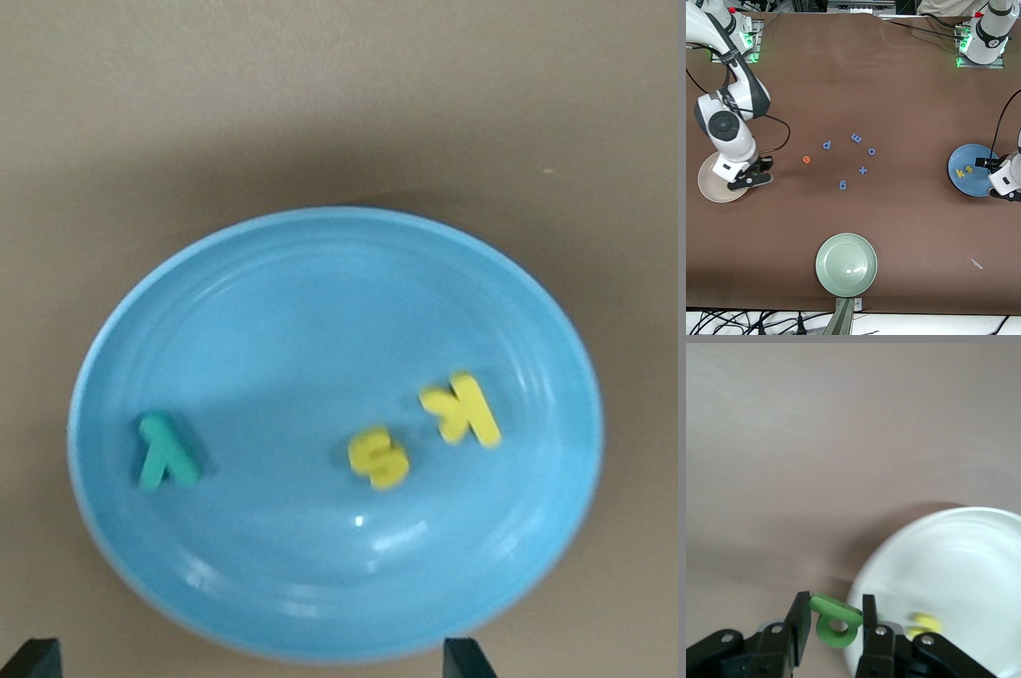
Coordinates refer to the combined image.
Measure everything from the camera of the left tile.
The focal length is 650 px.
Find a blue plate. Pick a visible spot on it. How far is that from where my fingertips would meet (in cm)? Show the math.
Where the fingertips would meet: pixel (255, 652), depth ≈ 16.4 cm
Blue plate: pixel (306, 318), depth ≈ 23.6 cm
Forward = object depth − fingertip depth = 23.6 − 16.4 = 7.2 cm
Right of the fingertips ≈ 1.4 cm
Down from the fingertips ≈ -9.5 cm
Total distance = √(forward² + right² + down²) = √(7.2² + 1.4² + (-9.5)²) = 12.0 cm
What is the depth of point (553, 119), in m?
0.21
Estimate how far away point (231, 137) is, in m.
0.21
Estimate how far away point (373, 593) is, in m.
0.29
